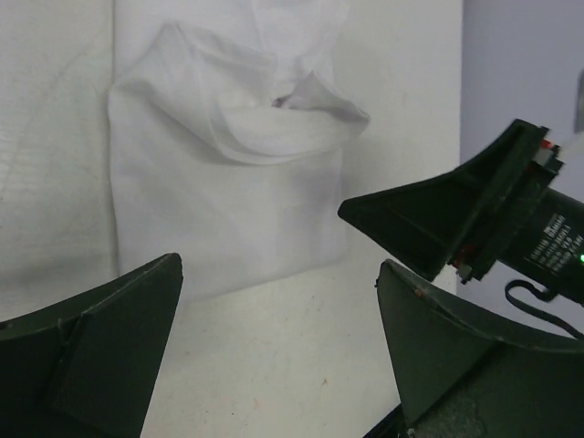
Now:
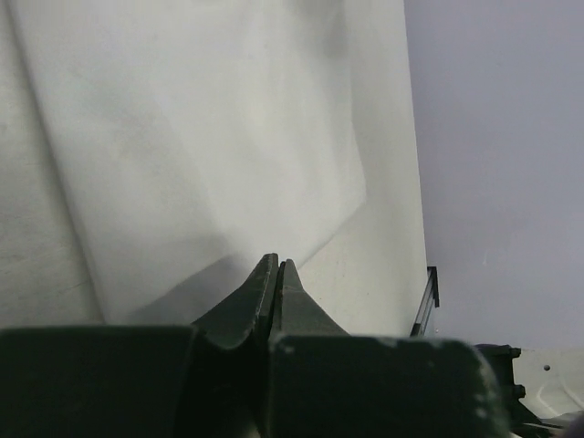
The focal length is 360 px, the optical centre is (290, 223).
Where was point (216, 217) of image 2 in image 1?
[193, 238]
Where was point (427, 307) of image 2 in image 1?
hidden
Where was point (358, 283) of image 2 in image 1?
[335, 321]
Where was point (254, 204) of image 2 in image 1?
[225, 236]
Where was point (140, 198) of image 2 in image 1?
[147, 218]
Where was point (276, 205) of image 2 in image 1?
[245, 240]
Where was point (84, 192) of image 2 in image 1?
[119, 211]
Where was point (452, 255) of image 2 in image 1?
hidden
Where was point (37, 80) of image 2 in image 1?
[113, 160]
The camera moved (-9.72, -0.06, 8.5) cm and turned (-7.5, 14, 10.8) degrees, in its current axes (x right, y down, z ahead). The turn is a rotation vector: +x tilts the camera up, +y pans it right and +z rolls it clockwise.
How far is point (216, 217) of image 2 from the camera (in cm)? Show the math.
Match in image 1: (193, 238)
Lens distortion: small
Without the rotation = (193, 238) rotated by (7.5, -14, -10.8) degrees = (91, 219)
Parallax in x = 91 - 216 = -125 px
Pixels from centre = 91 - 290 = -199 px
Depth = (focal length * move right - pixels from centre * move ahead) / parallax = (360 * (-9.72) - (-199) * 8.5) / (-125) = (-3499.2 - (-1691.5)) / (-125) = -1807.7 / (-125) = 14.5 cm
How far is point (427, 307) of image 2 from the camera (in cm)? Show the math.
Match in image 1: hidden, so can't triangulate
Estimated depth: about 68.0 cm
